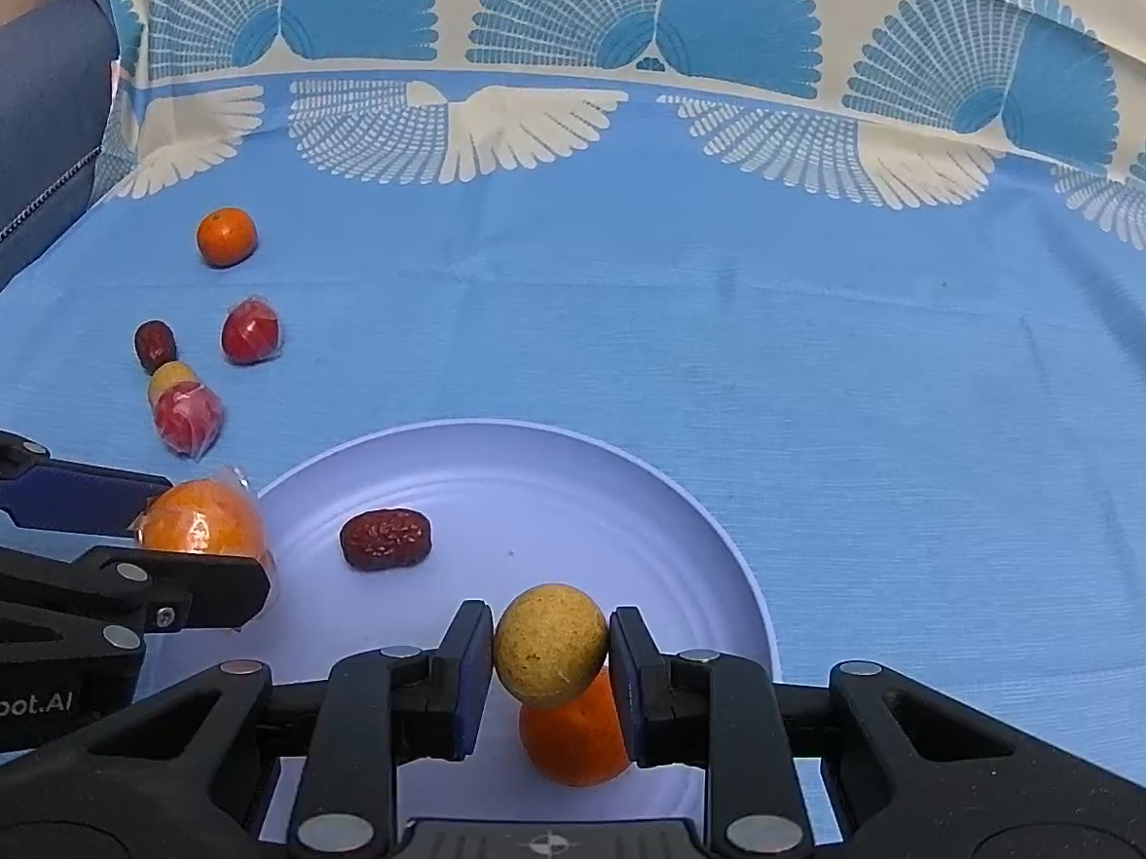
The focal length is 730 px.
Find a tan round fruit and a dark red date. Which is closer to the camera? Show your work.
Tan round fruit: pixel (549, 640), depth ≈ 13.3 cm
Dark red date: pixel (376, 539), depth ≈ 25.2 cm
Comparison: 13.3 < 25.2
Closer: tan round fruit
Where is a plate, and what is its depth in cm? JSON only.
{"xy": [522, 504], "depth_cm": 27.7}
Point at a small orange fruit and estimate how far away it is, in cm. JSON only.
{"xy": [225, 240], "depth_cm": 40.0}
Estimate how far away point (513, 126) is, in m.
0.501
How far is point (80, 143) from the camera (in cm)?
48.1
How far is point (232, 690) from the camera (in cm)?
8.4
